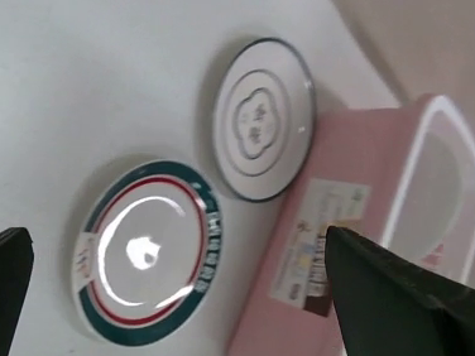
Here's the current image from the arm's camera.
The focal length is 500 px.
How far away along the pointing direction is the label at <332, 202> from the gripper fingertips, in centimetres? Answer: 25.1 cm
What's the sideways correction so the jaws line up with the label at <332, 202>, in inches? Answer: Right 6.4 in
